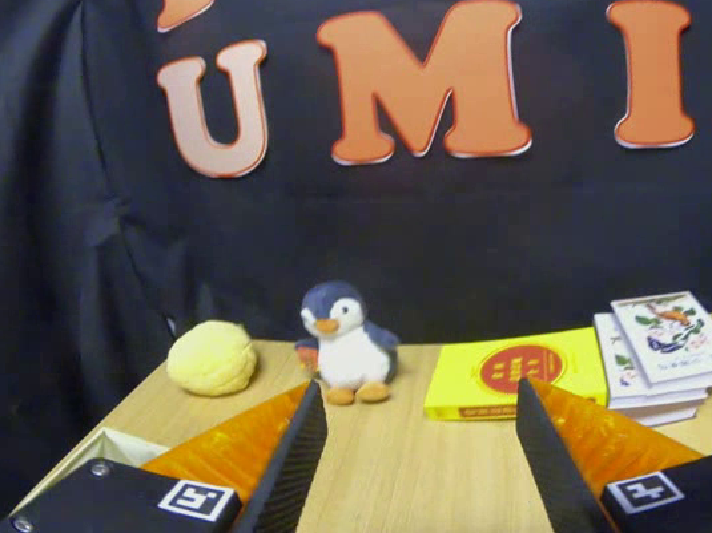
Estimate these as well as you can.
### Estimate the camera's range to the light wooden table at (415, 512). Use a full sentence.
The light wooden table at (415, 512) appears at a camera distance of 17.8 in.

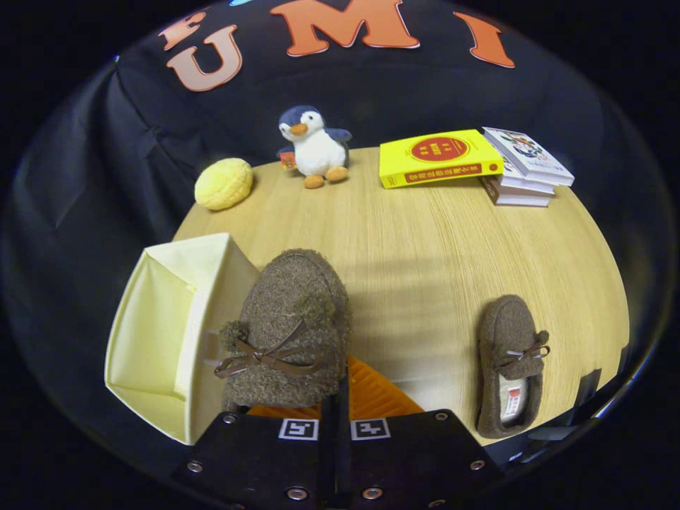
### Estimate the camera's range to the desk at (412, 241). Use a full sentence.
The desk at (412, 241) appears at a camera distance of 15.0 in.

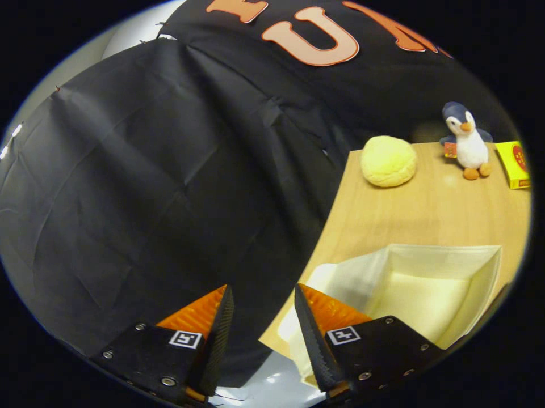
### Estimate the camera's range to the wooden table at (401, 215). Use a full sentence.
The wooden table at (401, 215) appears at a camera distance of 14.7 in.

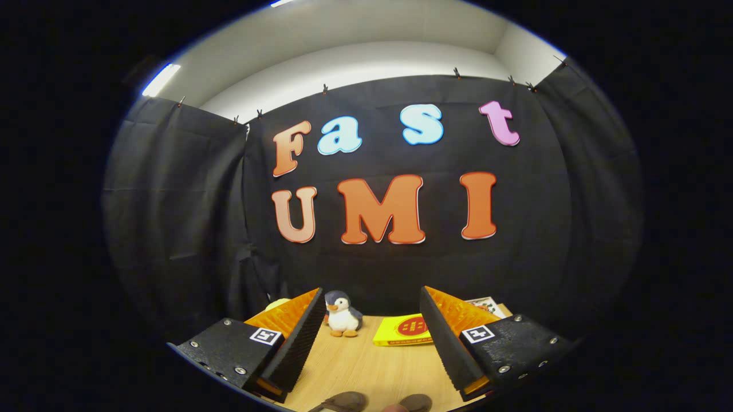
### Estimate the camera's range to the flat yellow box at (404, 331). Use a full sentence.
The flat yellow box at (404, 331) appears at a camera distance of 19.8 in.

